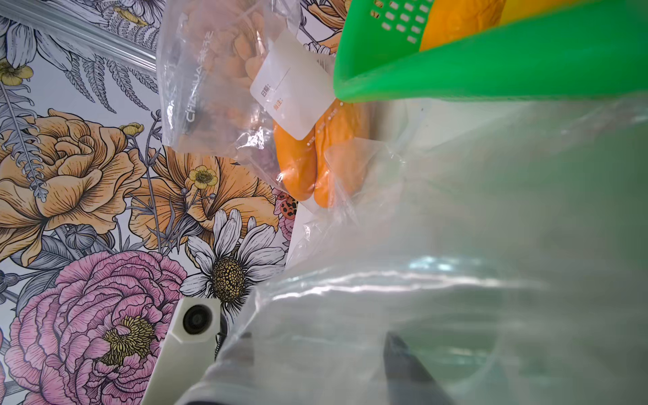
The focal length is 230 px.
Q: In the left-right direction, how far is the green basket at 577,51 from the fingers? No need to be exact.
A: Right: 7cm.
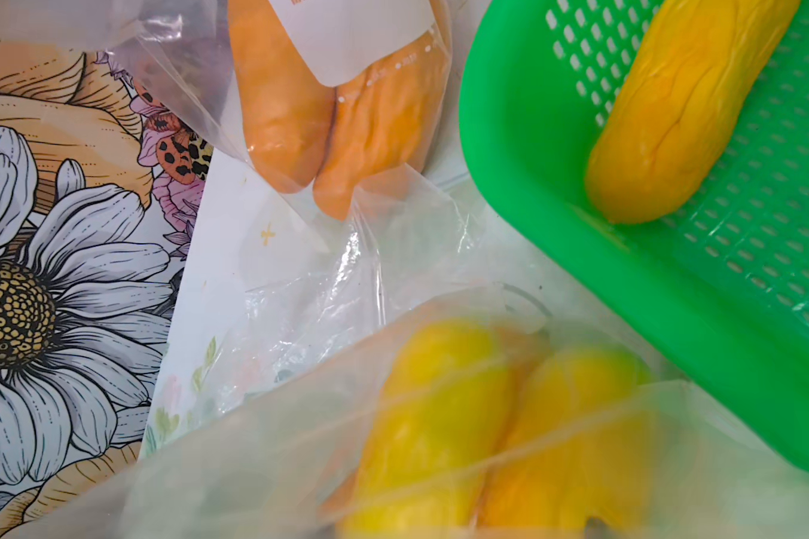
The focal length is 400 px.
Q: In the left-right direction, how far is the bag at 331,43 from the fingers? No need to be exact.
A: Left: 7cm.
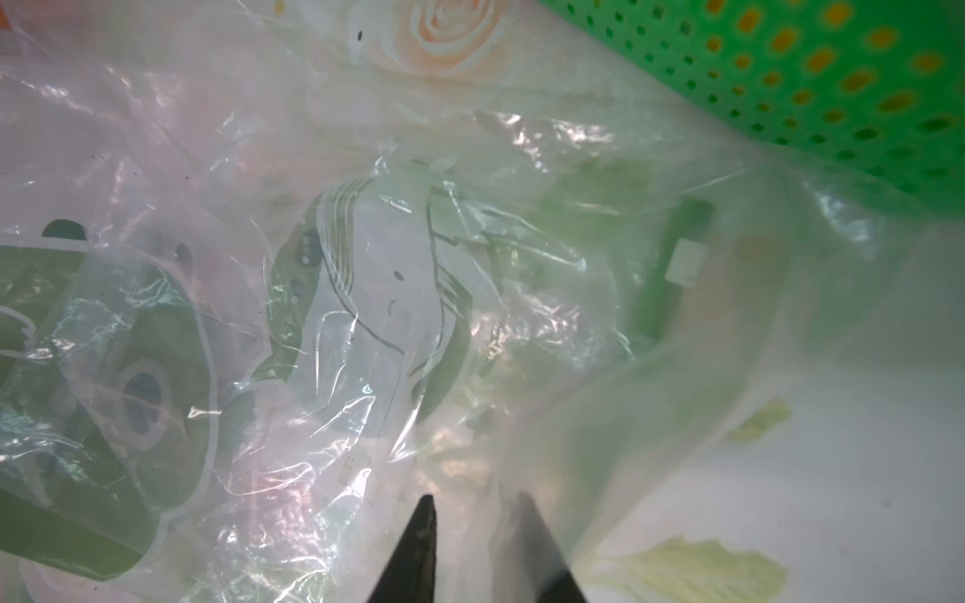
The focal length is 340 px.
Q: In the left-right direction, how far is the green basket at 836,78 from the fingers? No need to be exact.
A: Right: 8cm.
